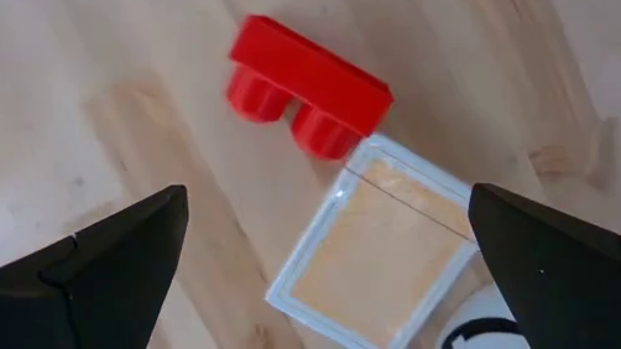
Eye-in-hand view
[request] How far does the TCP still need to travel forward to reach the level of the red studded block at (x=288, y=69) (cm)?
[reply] 5.4
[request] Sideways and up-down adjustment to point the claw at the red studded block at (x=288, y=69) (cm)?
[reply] left: 1.2, then up: 2.5
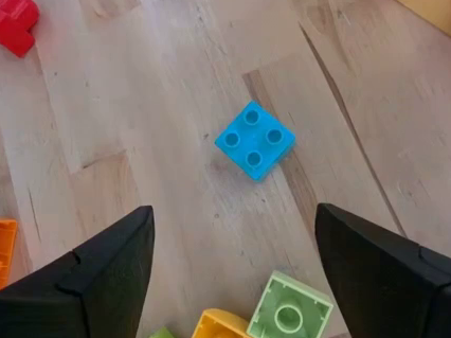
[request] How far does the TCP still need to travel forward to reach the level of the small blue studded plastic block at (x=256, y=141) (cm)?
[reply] 8.2
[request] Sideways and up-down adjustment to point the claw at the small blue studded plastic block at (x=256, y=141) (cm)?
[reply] right: 1.5, then up: 0.3
